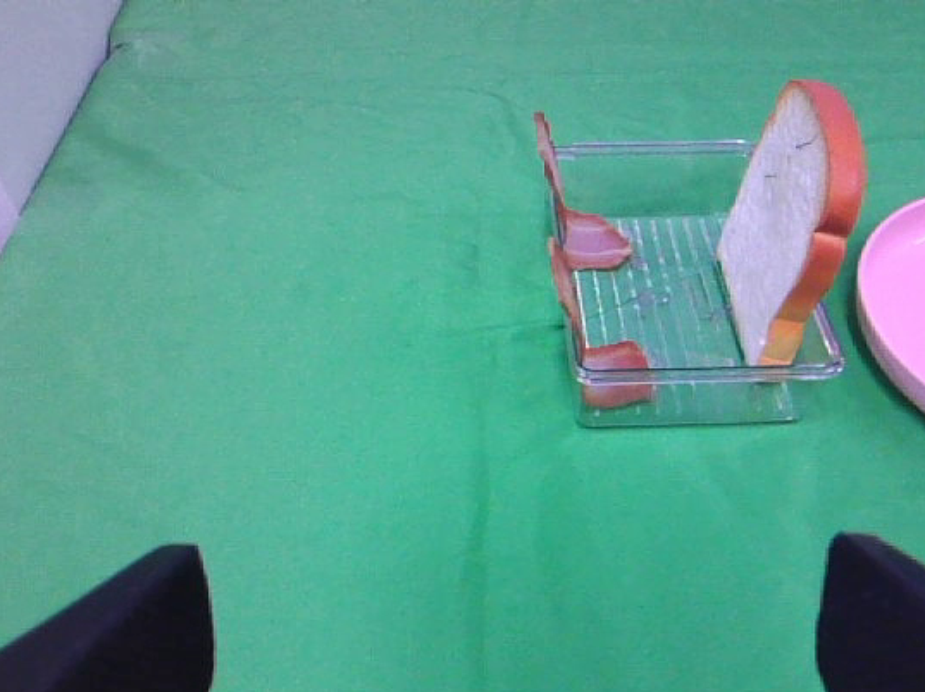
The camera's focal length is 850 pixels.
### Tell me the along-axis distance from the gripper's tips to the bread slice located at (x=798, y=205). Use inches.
Something like 12.2 in.

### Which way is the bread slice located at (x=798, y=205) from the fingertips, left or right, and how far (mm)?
Maybe 141 mm to the right.

